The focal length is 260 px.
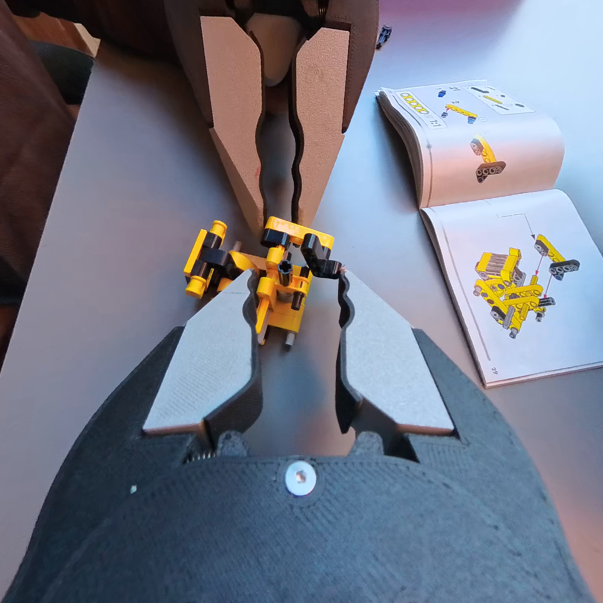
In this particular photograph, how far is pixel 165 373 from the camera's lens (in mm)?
75

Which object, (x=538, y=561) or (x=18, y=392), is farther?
(x=18, y=392)

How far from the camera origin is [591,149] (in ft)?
0.670

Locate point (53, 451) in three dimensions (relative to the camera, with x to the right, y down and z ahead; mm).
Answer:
(-128, 77, 136)

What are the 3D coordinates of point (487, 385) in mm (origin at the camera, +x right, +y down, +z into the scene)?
(104, 47, 149)

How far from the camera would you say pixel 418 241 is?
17.8 centimetres

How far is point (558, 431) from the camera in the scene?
143 millimetres

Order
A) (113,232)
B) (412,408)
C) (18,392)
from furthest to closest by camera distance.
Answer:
(113,232), (18,392), (412,408)

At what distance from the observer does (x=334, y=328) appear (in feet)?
0.520

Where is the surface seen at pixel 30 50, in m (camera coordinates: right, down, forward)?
(-0.202, -0.187, 0.191)

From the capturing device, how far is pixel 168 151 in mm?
198

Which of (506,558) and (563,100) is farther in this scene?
(563,100)

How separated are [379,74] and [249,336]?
266 millimetres

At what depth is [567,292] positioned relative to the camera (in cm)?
16.5

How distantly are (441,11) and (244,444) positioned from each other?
403mm

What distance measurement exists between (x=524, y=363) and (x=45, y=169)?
347 mm

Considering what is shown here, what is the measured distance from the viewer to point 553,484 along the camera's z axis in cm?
13.5

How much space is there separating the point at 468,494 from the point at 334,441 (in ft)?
0.328

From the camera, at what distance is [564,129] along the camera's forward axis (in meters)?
0.210

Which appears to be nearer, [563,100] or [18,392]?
[18,392]

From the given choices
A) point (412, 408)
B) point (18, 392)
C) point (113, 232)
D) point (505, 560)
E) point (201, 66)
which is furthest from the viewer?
point (113, 232)

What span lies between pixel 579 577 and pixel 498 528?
1.4cm

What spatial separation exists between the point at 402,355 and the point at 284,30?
0.554 ft
